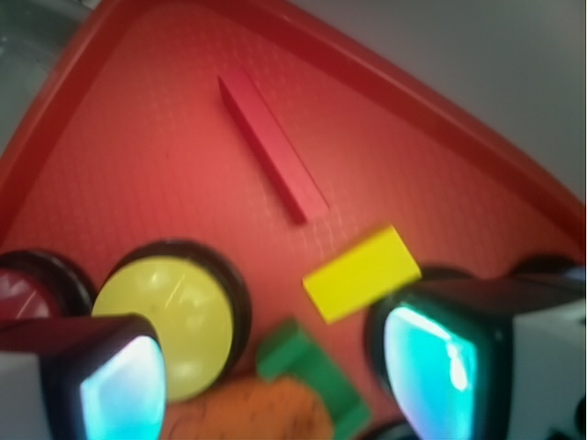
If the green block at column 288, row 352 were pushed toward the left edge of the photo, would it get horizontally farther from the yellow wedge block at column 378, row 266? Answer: Yes
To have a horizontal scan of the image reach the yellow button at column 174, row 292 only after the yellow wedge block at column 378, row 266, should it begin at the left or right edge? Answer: Right
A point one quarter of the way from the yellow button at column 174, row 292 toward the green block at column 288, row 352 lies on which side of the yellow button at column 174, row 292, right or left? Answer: Right
